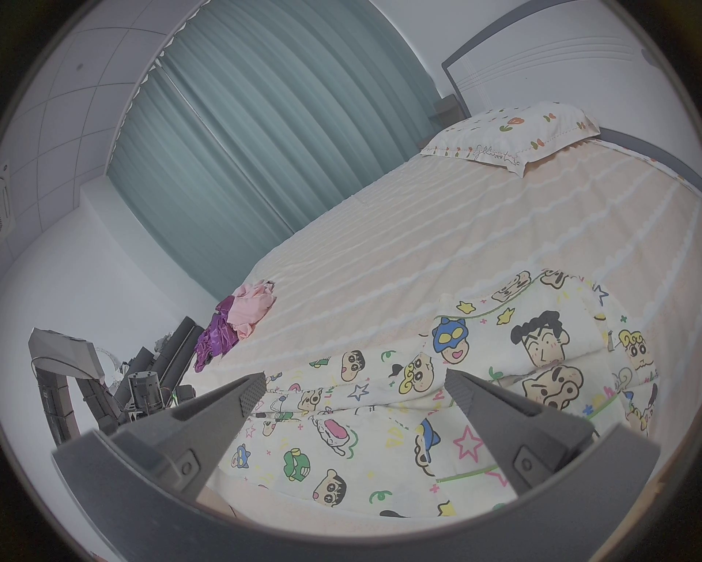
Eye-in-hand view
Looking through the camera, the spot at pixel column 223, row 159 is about 128 cm away.
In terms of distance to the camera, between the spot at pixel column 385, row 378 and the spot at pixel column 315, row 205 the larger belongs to the spot at pixel column 315, row 205.
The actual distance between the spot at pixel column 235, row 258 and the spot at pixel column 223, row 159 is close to 103 cm.
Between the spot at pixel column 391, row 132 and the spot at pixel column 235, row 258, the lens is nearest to the spot at pixel column 391, row 132.
